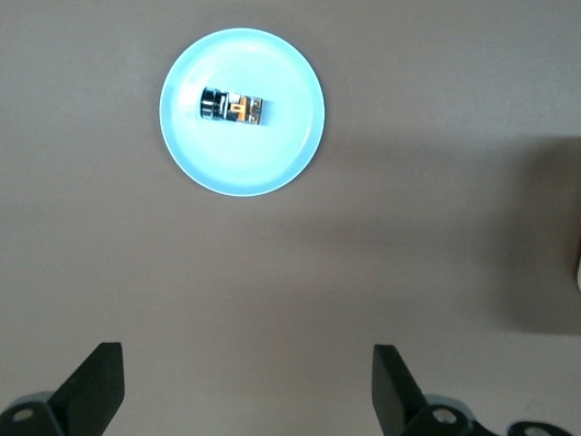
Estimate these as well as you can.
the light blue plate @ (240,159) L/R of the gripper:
Left
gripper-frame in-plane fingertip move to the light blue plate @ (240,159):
Left by 3.0 cm; up by 8.9 cm
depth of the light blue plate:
50.0 cm
